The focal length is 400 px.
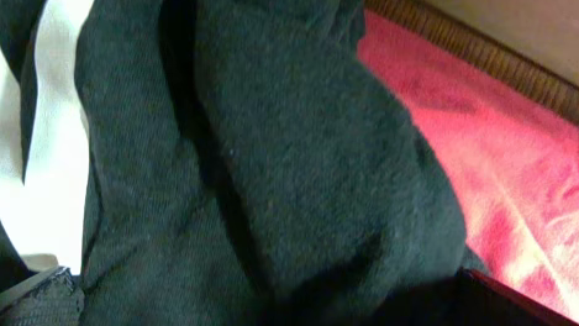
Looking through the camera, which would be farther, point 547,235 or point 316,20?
point 547,235

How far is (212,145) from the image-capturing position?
3.60 inches

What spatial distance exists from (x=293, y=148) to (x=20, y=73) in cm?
7.4

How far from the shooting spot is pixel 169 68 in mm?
90

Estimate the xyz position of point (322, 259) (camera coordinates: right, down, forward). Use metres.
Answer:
(0.007, 0.020, 0.084)

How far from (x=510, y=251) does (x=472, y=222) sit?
1.8 cm

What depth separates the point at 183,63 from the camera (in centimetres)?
9.0

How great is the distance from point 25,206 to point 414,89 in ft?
0.443

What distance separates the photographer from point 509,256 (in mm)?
155

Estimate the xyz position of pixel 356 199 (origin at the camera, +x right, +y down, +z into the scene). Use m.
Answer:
(0.013, 0.007, 0.081)

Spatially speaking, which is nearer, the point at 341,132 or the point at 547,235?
the point at 341,132

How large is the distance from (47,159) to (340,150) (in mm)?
71

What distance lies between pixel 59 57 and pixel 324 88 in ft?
0.199

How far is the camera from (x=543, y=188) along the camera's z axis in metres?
0.161

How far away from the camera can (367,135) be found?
81 millimetres

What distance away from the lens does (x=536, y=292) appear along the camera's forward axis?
0.155 metres

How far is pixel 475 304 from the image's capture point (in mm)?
89

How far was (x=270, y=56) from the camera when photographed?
0.261 ft

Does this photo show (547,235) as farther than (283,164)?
Yes

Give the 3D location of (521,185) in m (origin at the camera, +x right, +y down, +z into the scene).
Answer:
(0.088, 0.009, 0.159)
